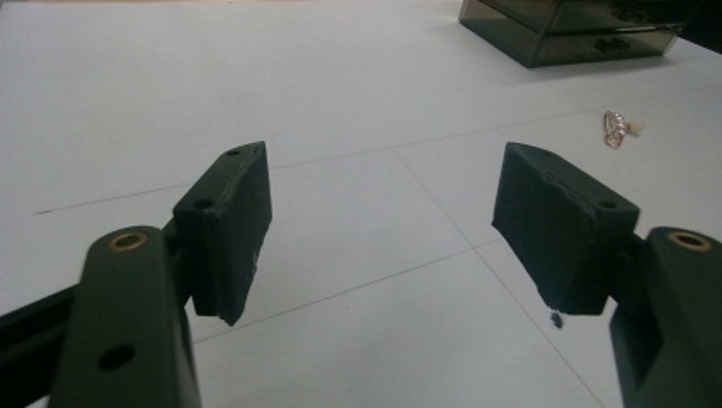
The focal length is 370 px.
> Depth reading at the point at (426, 272)? Answer in cm. A rough figure will do. Leave out the unit.
18
> Estimate the distance from the camera to the point at (433, 220). Answer in cm. A rough figure will do. Leave out the unit.
21
> The point at (203, 364) vs the point at (84, 223): is the first one farther from the camera? Reply YES or NO.
NO
